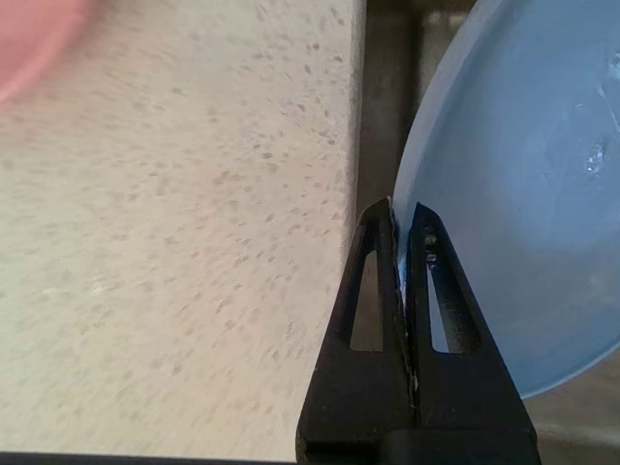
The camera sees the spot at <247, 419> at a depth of 0.248 m.
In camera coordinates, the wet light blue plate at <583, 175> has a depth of 0.180 m.
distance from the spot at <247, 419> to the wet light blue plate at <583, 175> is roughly 0.209 m
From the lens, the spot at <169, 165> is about 0.237 m away.
